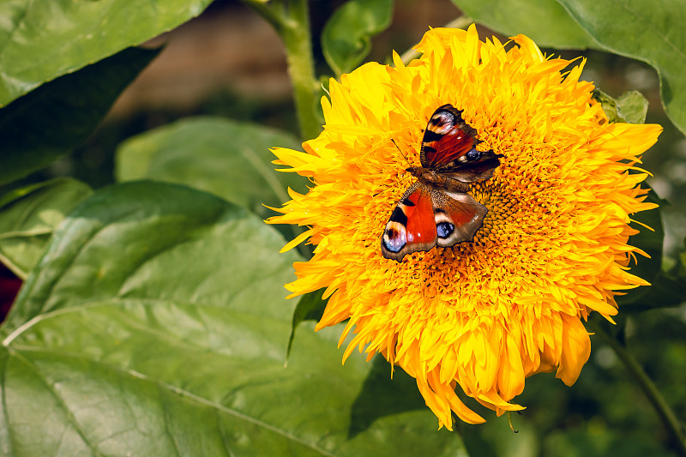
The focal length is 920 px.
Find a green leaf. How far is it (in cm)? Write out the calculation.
Position in the image: (213, 159)
Edges: (119, 147), (304, 180)
Apparent size = sqrt((304 - 119)^2 + (180 - 147)^2) = 188 px
Physical size: about 10.1 cm
Depth = focal length * physical size / apparent size = 920 * 10.1 / 188 = 49.4 cm
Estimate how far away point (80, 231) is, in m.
0.352
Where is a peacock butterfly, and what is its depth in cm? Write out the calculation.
Position in the image: (441, 189)
Edges: (401, 261), (461, 111)
Apparent size = sqrt((461 - 401)^2 + (261 - 111)^2) = 162 px
Physical size: about 5.1 cm
Depth = focal length * physical size / apparent size = 920 * 5.1 / 162 = 29.0 cm
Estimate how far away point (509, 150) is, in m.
0.301
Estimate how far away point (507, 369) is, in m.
0.291
